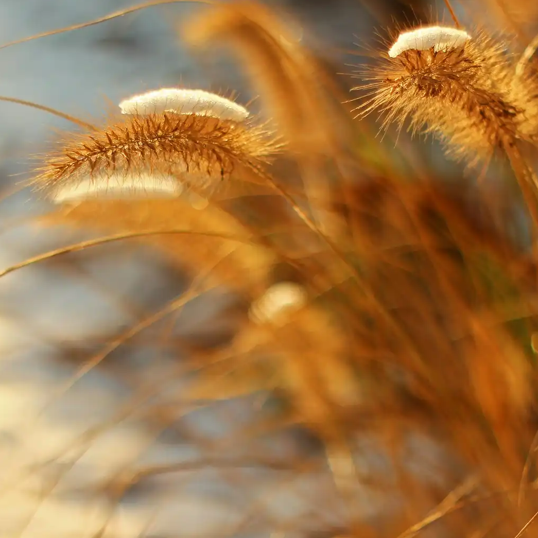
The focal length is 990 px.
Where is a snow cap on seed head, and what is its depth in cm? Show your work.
Pixel: (120, 188)
Edges: (52, 193), (182, 184)
Span in the image = √((182 - 52)² + (193 - 184)²) = 130 px
Real span ≈ 4.7 cm
Distance = focal length × real span / span in the image = 990 × 4.7 / 130 = 35.8 cm
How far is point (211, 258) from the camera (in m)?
0.438
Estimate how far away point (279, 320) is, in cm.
40.9
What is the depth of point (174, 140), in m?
0.316
